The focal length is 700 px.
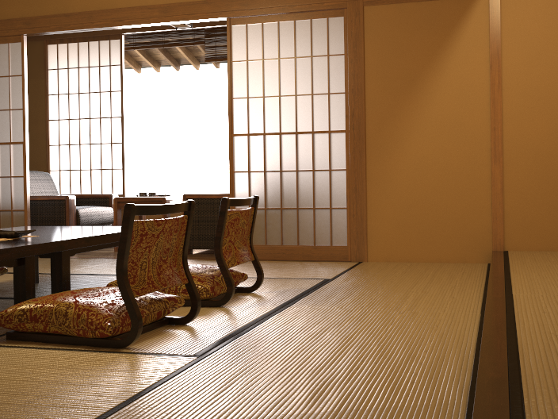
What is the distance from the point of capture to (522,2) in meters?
4.91

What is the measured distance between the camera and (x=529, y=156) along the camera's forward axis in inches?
195

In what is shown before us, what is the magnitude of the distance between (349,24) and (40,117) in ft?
14.3

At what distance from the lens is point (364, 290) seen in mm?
3953

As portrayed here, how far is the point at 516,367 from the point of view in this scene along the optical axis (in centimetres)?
192

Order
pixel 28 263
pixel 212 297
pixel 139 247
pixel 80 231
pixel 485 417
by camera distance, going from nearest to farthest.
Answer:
pixel 485 417 < pixel 139 247 < pixel 28 263 < pixel 212 297 < pixel 80 231

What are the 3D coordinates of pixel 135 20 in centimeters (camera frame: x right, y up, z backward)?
(-118, 157, -583)

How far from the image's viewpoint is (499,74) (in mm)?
4971

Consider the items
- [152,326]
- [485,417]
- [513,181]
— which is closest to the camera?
[485,417]

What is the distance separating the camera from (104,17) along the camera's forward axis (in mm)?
5912

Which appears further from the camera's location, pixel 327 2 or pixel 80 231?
pixel 327 2

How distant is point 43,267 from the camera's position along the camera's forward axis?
17.8ft

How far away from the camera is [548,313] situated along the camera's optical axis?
2672mm

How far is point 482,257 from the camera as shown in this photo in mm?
5073

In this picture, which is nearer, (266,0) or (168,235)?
(168,235)

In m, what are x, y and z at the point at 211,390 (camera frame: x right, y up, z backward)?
(-0.20, -0.54, -2.12)

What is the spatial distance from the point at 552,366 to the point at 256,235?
245 inches

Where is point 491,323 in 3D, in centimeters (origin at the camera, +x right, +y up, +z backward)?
(77, -41, -252)

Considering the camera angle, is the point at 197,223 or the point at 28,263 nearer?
the point at 28,263

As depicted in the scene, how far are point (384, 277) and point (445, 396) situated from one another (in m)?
2.49

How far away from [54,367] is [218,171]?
1170cm

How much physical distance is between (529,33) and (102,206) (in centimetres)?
433

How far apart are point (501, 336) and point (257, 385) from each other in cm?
82
